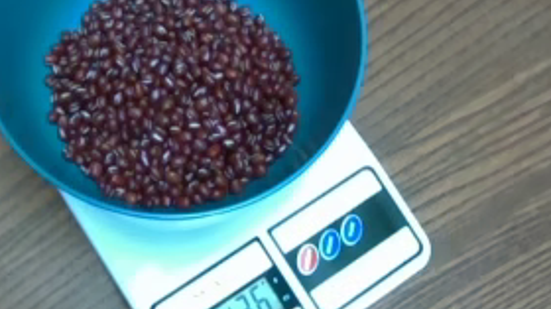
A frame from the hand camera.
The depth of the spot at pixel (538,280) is 0.374 m.
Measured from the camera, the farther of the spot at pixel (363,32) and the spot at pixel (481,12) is the spot at pixel (481,12).
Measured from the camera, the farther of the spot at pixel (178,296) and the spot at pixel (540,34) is the spot at pixel (540,34).
